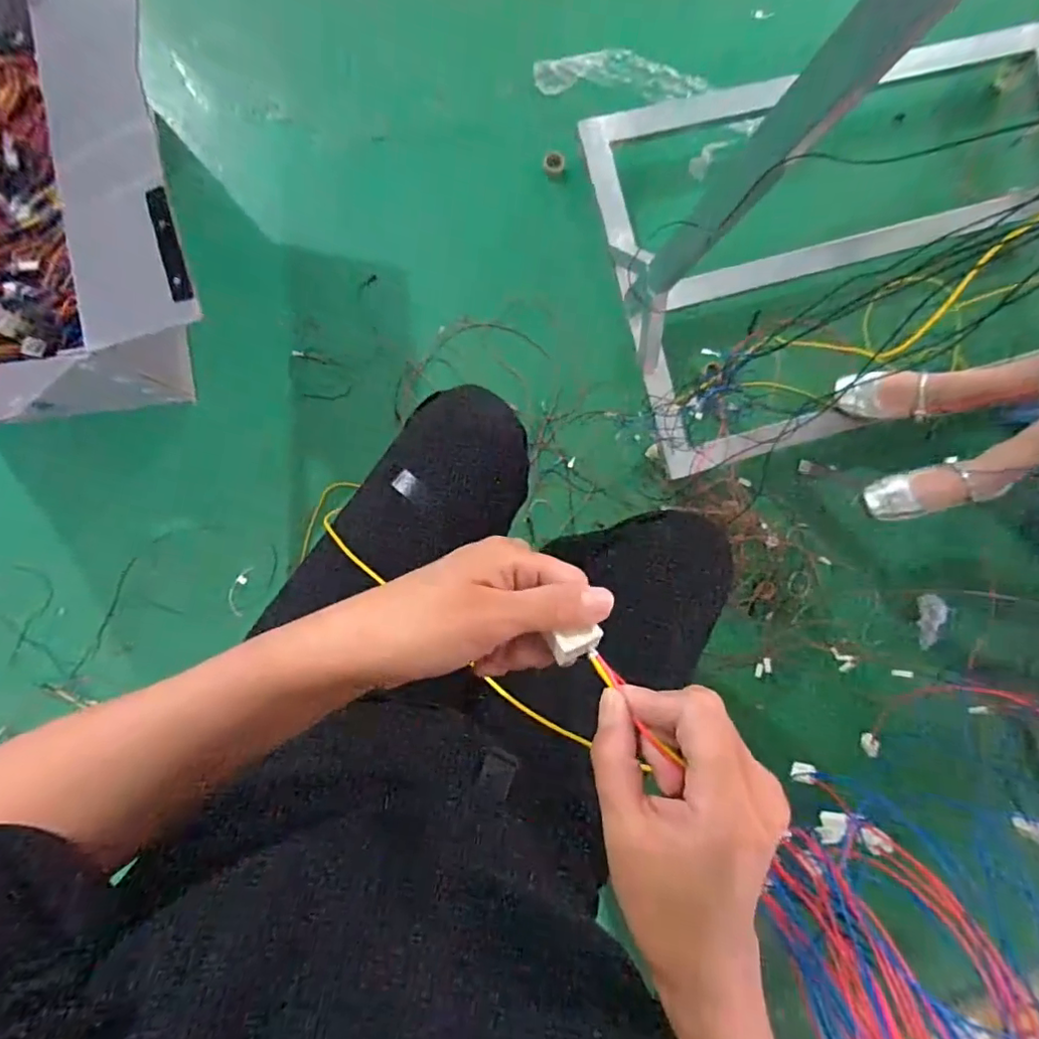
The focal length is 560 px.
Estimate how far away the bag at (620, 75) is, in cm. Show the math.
Opposite edges: (532, 73), (708, 82)
Physical span ~ 33.6 cm
Apparent span = sqrt((708 - 532)**2 + (82 - 73)**2) = 176 px
Distance = focal length * physical span / apparent span = 560 * 33.6 / 176 = 106.9 cm
